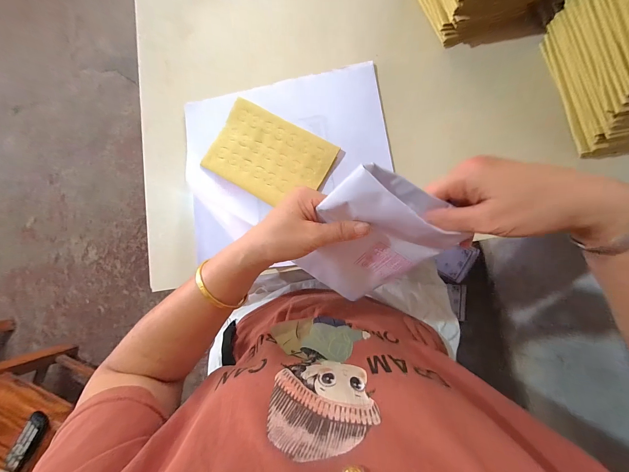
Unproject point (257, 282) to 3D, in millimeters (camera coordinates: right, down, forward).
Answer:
(-117, 94, 549)

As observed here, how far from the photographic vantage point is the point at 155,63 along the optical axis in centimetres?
48.5

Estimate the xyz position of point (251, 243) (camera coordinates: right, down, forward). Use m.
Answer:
(-0.061, 0.007, 0.257)

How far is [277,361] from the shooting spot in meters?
0.28

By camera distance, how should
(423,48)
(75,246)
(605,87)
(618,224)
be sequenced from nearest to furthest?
(618,224) → (605,87) → (423,48) → (75,246)

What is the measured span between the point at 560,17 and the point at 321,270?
1.594 feet

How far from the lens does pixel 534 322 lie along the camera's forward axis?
29.92 inches

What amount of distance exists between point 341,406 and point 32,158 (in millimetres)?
1771

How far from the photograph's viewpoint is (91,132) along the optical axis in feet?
3.83

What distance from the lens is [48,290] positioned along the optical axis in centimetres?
108.5

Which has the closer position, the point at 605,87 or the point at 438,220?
the point at 438,220

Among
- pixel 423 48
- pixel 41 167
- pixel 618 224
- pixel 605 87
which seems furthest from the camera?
pixel 41 167

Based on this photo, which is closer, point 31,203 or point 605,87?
point 605,87

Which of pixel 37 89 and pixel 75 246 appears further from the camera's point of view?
pixel 37 89

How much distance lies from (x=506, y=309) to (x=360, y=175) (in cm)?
95.2

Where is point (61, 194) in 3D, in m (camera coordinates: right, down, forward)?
(-1.158, -0.193, 1.217)

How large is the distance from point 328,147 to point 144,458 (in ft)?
1.29

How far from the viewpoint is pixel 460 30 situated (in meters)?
0.39

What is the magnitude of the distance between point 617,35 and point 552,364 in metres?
0.77

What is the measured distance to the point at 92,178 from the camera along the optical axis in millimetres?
1192

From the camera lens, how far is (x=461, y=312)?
97.6cm

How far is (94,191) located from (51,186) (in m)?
0.24

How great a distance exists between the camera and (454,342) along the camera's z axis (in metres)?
0.50
